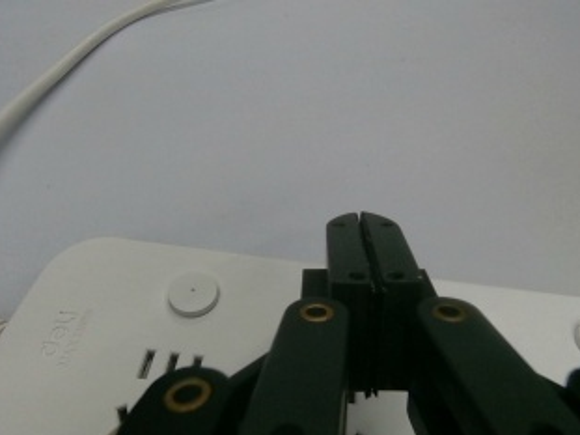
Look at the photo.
What's the distance to the round button @ (194, 286) from the camera position? No need to be exact. Reply in plain English.
5 in from the camera.

